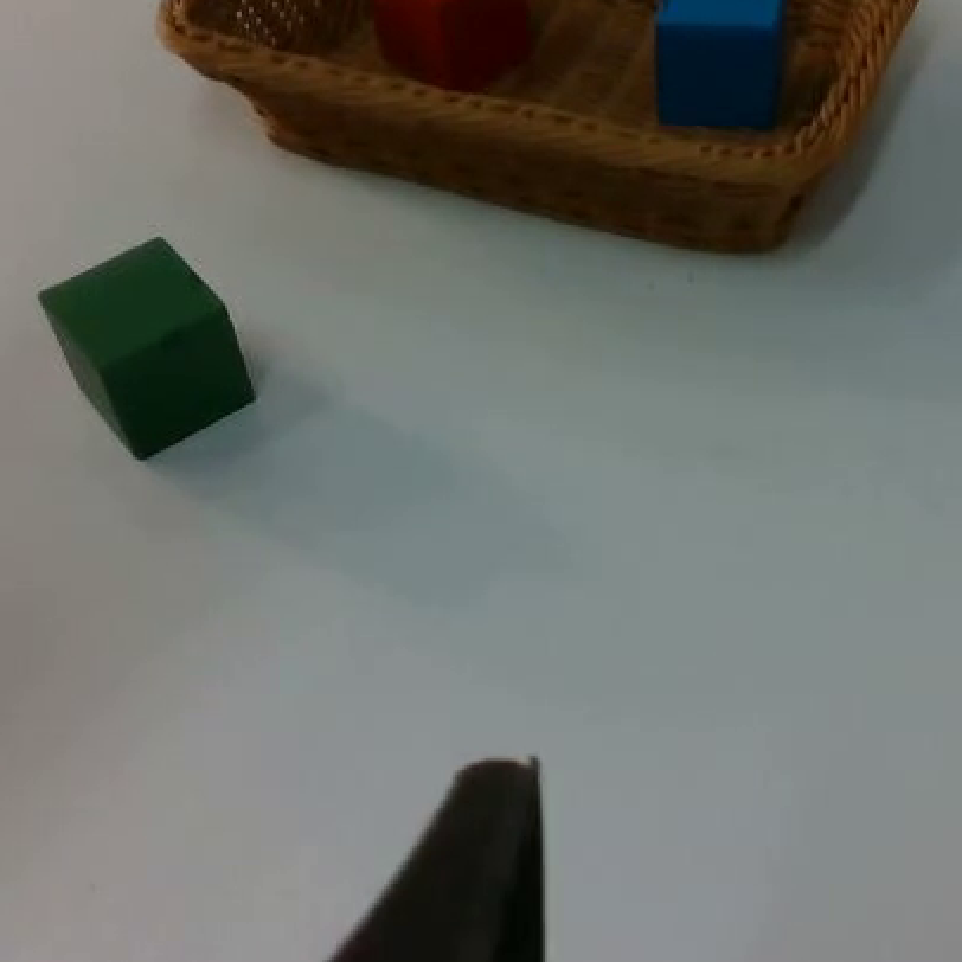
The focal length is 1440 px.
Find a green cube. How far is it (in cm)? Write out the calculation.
Position in the image: (145, 347)
Edge pixels: (110, 258), (193, 433)
Span in pixels = √((193 - 110)² + (433 - 258)²) = 194 px
Physical span ≈ 6.9 cm
Depth = focal length · physical span / span in pixels = 1440 · 6.9 / 194 = 51.2 cm
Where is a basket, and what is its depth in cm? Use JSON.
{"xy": [553, 171], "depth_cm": 56.8}
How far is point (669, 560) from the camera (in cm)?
48.3
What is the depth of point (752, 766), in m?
0.43
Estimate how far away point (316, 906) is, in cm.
41.0
